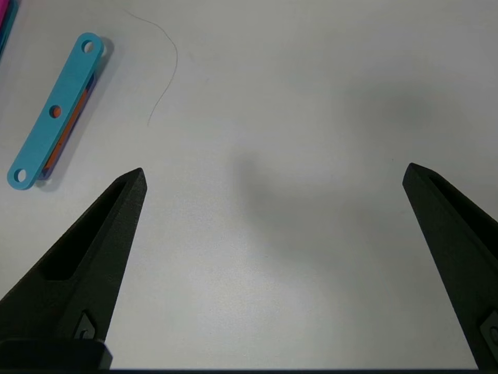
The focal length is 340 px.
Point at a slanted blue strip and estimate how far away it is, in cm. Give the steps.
Pixel: (79, 68)
Opposite edges: (16, 188), (96, 35)
Apparent span = √((96 − 16)² + (188 − 35)²) = 173 px
Real span ≈ 11.8 cm
Depth = focal length × real span ÷ apparent span = 340 × 11.8 ÷ 173 = 23.2 cm
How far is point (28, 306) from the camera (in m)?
0.069
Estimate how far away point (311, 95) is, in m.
0.218
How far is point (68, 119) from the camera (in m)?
0.231
